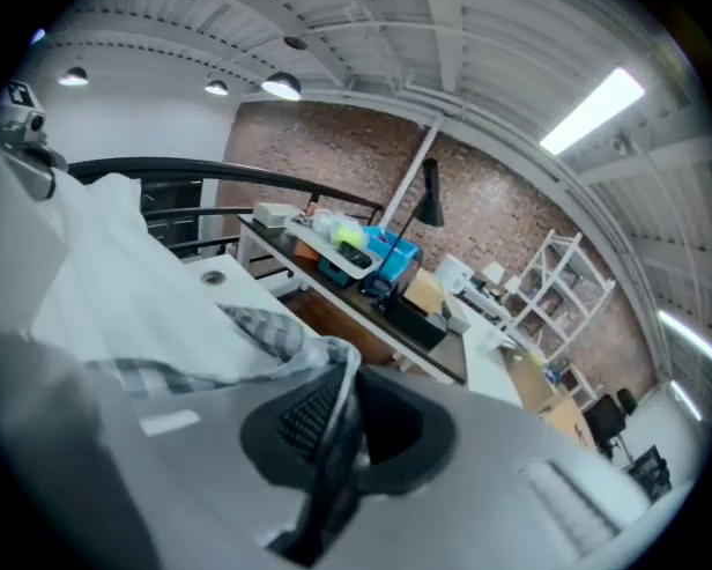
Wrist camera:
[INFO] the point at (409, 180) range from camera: 2.17 m.
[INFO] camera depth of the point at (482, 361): 0.60 m.
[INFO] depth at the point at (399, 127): 2.06 m.
